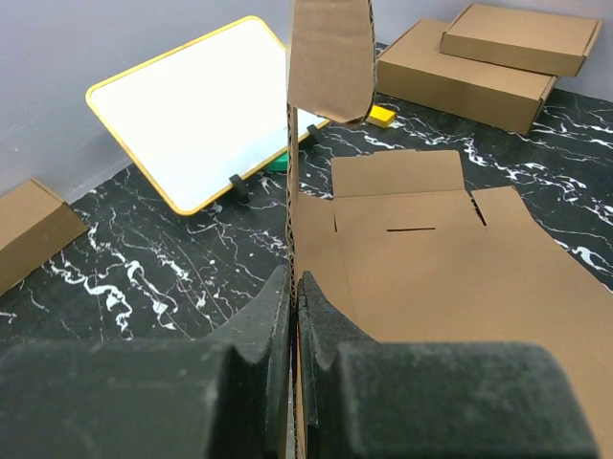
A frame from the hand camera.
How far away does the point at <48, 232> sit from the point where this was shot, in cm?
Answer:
47.5 centimeters
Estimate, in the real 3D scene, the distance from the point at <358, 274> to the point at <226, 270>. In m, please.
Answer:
0.157 meters
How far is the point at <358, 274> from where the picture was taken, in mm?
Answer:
423 millimeters
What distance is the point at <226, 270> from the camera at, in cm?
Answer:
45.2 centimeters
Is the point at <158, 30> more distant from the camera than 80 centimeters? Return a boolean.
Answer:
false
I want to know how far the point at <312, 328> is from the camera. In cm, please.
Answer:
8.7 centimeters
